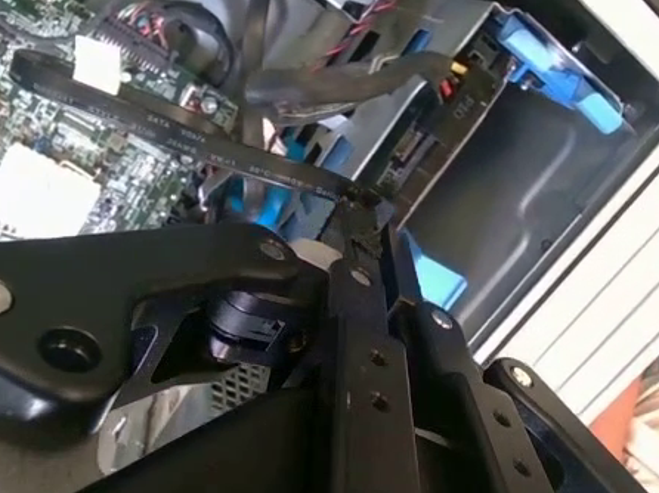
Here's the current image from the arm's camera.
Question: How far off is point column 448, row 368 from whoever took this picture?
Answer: 10.5 centimeters

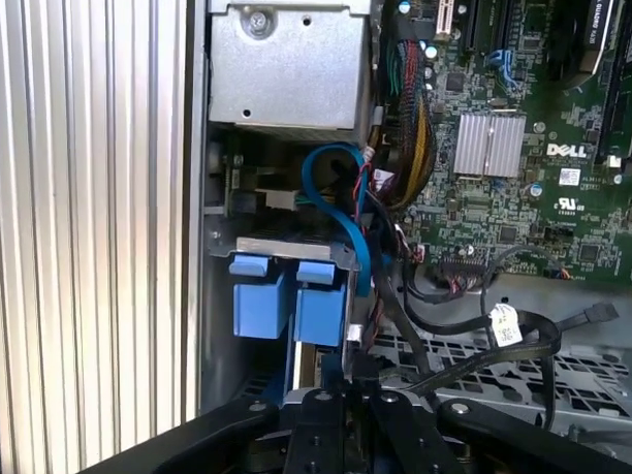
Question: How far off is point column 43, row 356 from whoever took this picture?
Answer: 40.7 centimeters

